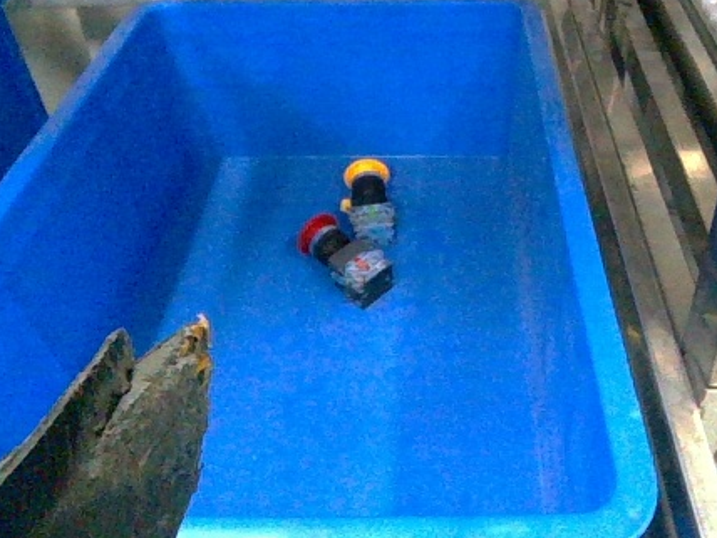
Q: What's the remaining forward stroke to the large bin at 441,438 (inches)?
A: Something like 8.8 in.
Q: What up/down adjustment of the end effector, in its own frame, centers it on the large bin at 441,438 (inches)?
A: It's 11.2 in down.
